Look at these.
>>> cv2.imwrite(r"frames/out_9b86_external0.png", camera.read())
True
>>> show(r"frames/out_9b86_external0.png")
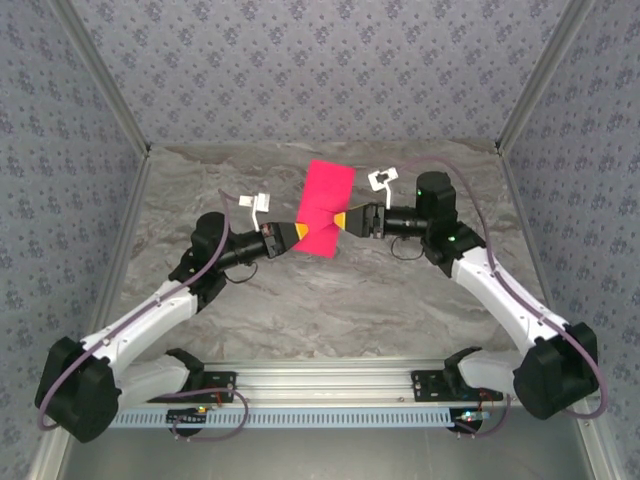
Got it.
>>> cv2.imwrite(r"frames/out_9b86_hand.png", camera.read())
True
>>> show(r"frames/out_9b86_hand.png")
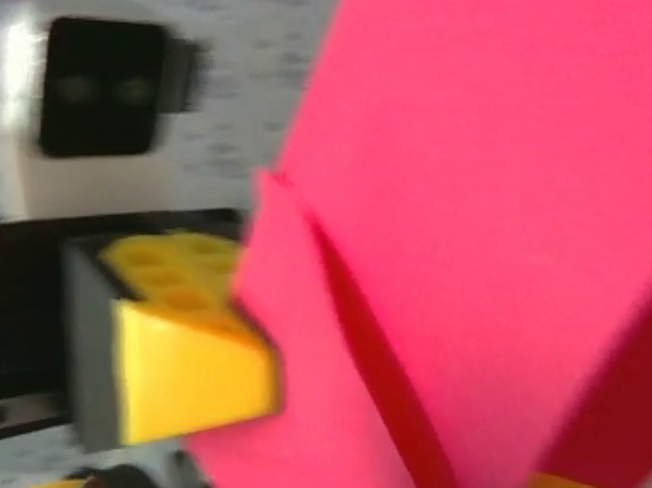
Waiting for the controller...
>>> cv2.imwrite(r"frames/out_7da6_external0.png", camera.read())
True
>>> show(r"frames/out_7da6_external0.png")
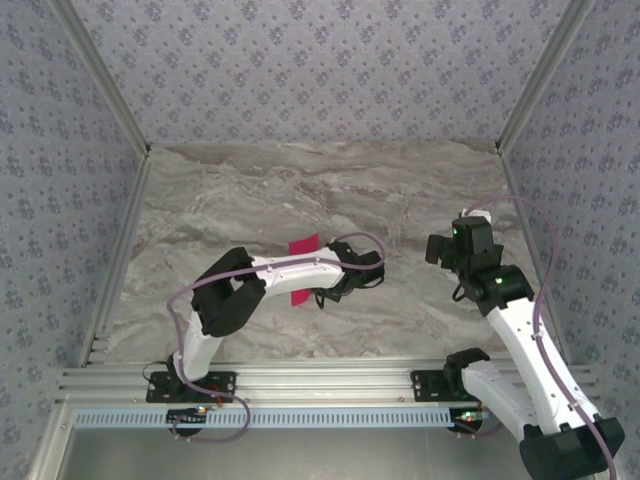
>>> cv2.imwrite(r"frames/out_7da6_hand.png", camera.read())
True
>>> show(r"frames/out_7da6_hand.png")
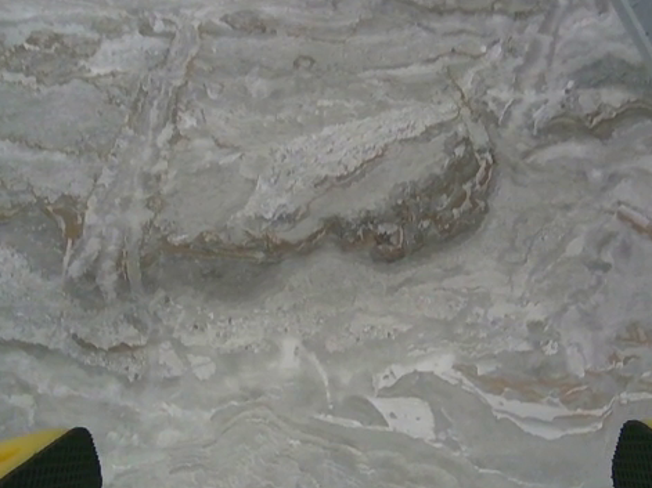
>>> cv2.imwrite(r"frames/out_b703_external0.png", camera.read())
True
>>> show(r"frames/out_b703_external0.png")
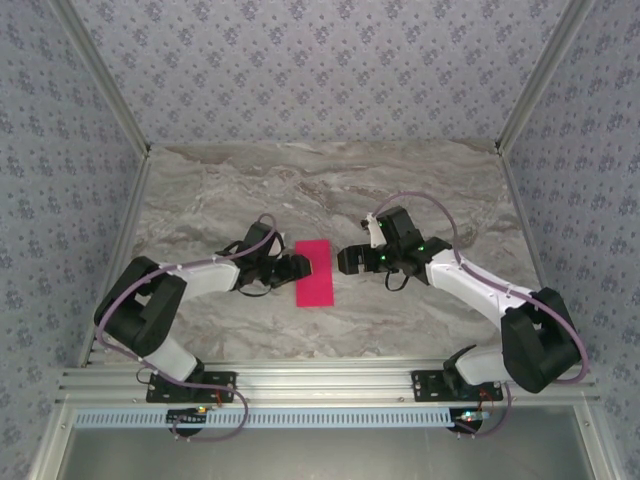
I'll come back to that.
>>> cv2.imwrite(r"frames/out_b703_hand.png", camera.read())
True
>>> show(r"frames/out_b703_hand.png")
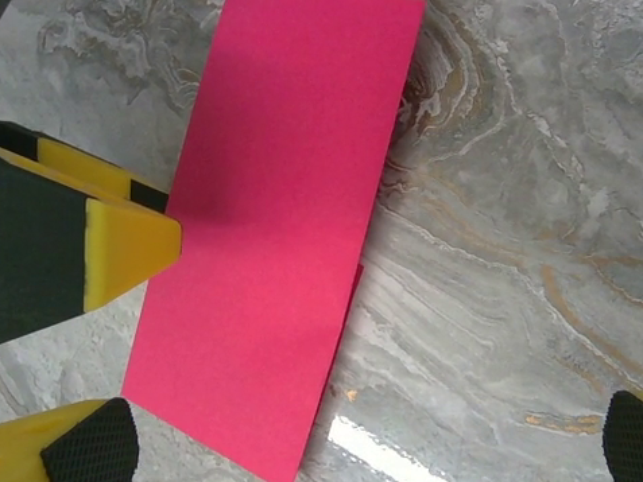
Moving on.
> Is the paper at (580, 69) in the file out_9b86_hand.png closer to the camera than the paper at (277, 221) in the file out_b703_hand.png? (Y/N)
Y
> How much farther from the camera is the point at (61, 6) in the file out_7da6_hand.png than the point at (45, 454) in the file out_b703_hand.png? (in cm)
30.8 cm
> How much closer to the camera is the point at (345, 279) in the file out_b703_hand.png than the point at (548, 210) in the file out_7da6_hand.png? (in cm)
12.5 cm
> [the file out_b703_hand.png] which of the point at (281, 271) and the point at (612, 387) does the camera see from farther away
The point at (281, 271)
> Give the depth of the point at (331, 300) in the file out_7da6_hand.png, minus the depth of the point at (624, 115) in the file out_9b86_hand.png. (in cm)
22.8 cm
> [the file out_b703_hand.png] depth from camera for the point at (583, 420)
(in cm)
16.2 cm
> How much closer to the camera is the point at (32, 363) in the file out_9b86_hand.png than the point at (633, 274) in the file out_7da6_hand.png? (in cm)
10.1 cm
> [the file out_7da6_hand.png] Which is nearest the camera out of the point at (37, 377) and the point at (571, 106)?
The point at (37, 377)
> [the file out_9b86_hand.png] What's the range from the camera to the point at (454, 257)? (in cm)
9.3 cm
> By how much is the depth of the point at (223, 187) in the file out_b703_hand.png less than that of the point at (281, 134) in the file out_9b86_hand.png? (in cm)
54.2 cm
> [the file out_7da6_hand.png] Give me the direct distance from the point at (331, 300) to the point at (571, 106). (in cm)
20.9 cm
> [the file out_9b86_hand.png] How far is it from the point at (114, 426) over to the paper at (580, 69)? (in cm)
13.5 cm
